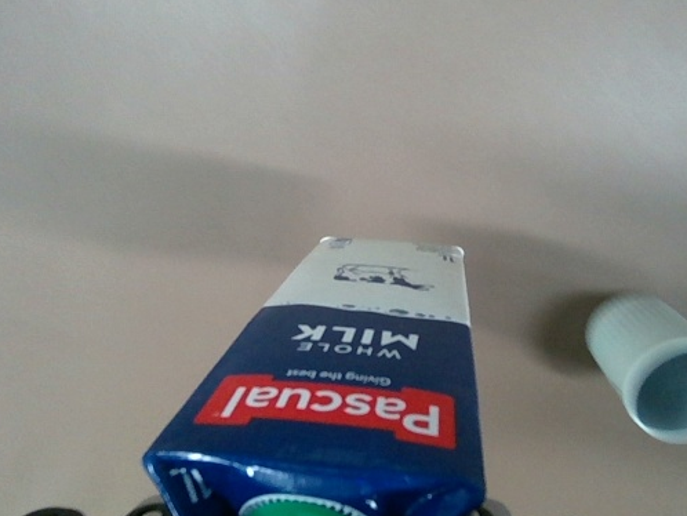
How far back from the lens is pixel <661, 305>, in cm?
around 43.2 cm
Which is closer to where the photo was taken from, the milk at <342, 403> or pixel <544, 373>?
the milk at <342, 403>
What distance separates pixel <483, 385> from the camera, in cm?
around 49.2 cm
